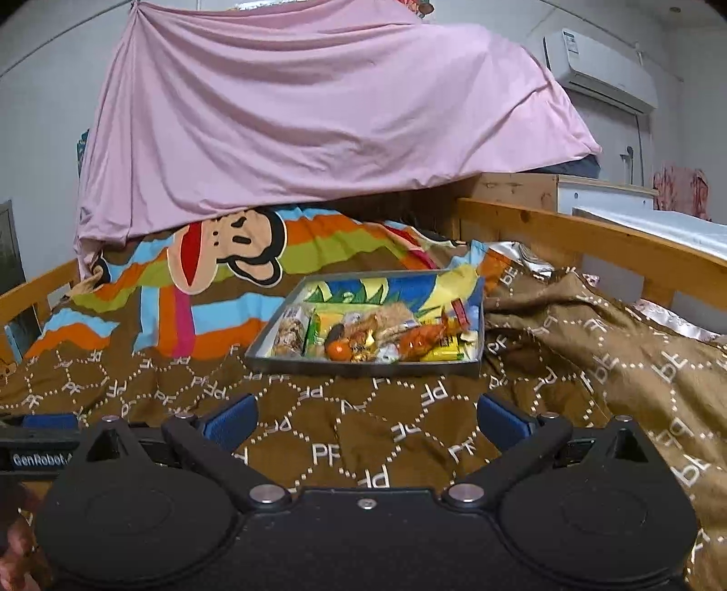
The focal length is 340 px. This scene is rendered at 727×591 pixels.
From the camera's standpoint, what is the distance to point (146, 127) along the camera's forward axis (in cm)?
79.1

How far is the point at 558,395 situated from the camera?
30.6cm

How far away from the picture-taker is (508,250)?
57.4 cm

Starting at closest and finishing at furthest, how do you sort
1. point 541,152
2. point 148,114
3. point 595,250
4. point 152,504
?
1. point 152,504
2. point 595,250
3. point 541,152
4. point 148,114

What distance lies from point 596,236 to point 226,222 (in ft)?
2.60

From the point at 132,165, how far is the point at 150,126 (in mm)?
137

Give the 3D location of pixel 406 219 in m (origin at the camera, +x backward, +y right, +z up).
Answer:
(-1.035, 0.121, 0.296)

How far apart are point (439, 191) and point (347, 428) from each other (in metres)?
0.80

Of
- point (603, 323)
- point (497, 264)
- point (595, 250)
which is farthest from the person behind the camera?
point (497, 264)

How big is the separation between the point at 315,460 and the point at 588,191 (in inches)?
26.15

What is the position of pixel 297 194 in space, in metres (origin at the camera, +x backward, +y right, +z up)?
(-0.812, -0.177, 0.302)

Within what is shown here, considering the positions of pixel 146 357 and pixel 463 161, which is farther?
pixel 463 161

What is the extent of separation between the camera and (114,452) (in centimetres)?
6.8

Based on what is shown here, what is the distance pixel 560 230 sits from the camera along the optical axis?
1.618 ft

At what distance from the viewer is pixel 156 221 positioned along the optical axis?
80.1cm

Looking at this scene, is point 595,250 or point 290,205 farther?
point 290,205

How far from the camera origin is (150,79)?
0.75m

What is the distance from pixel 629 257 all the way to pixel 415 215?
769 millimetres

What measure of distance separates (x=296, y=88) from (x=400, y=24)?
390 millimetres

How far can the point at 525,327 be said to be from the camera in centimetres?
40.3

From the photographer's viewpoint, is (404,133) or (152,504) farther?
(404,133)

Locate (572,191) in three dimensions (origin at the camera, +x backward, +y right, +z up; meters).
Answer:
(-0.531, 0.389, 0.233)

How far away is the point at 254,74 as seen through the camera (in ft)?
2.46
